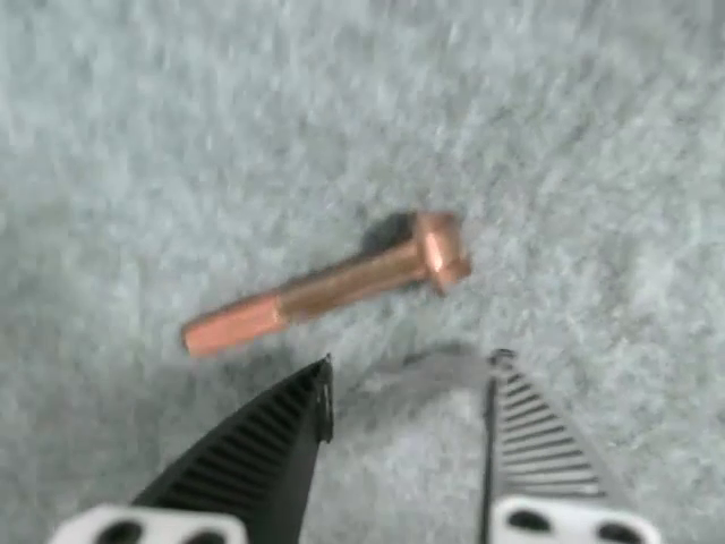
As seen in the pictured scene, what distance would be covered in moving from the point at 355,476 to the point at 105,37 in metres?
0.148

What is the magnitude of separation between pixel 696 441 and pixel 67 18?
0.668 feet

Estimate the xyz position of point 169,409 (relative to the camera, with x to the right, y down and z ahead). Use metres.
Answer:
(-0.065, 0.046, 0.171)

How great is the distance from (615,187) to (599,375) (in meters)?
0.054

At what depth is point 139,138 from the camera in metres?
0.138

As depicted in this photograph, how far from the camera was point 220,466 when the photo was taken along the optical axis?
8.8 cm

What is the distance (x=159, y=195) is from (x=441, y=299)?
0.084m

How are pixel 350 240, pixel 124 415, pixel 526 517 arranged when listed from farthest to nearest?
pixel 124 415, pixel 350 240, pixel 526 517

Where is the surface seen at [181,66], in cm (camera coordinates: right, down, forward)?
(-4.6, -5.1, 12.9)

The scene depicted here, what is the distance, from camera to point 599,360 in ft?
0.466

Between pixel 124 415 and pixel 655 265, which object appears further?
pixel 124 415

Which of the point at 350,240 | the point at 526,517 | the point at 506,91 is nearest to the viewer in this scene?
the point at 526,517

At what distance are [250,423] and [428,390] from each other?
6.9 centimetres

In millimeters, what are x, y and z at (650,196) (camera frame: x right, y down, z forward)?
(69, -18, 123)

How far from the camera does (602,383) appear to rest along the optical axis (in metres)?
0.144

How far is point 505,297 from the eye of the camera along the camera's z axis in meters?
0.139

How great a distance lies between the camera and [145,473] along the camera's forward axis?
183mm

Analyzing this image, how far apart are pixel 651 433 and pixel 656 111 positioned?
90 mm

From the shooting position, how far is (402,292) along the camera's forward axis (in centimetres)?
14.3

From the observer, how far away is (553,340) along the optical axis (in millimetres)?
142

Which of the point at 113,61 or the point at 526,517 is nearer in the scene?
the point at 526,517

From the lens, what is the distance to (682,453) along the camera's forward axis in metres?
0.148

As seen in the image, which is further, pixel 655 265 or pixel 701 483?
pixel 701 483
